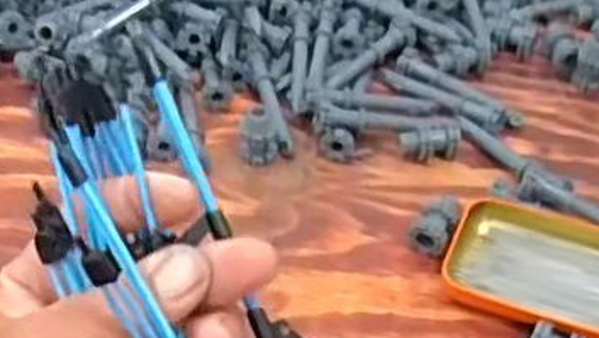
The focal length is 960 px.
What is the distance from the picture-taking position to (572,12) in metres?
0.76

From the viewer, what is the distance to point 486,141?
65.6cm

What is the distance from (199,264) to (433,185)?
33.5 centimetres

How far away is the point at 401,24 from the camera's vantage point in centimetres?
70.8

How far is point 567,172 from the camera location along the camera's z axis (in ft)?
2.10

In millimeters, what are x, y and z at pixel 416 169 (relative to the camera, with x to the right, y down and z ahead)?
(76, 1, 630)

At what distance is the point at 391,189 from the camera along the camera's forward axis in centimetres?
61.8

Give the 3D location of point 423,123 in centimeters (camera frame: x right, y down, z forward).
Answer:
(8.2, -3.0, 64.5)

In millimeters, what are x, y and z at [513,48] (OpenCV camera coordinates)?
(158, -88, 728)

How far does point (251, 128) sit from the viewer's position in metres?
0.63

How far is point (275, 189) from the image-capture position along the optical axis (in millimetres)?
621

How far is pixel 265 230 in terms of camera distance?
59.4cm

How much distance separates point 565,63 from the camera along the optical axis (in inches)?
27.84
